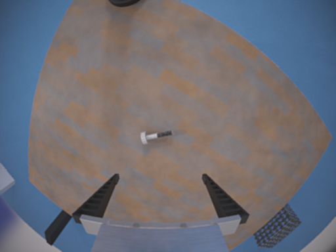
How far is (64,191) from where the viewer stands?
37.4 centimetres

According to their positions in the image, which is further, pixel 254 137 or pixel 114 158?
pixel 114 158

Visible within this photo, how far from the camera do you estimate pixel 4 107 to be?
1234mm

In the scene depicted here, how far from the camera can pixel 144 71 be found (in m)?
0.27

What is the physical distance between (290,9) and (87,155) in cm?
180.9

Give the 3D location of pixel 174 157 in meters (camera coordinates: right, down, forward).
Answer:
(0.014, 0.065, 0.308)

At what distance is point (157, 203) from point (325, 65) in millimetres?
1893

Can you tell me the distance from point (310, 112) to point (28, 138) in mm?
2354

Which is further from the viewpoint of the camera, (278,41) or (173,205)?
(278,41)

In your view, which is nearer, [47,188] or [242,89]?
[242,89]

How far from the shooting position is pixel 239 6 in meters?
0.83

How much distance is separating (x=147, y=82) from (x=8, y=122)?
246.7cm

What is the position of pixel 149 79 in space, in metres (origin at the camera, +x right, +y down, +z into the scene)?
(-0.035, -0.086, 0.271)

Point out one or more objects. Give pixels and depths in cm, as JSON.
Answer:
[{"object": "bolt", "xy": [147, 137], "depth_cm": 28.3}]

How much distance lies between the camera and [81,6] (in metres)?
0.23

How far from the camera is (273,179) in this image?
1.014 feet

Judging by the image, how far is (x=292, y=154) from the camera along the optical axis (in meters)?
0.29

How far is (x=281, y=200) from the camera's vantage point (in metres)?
0.33
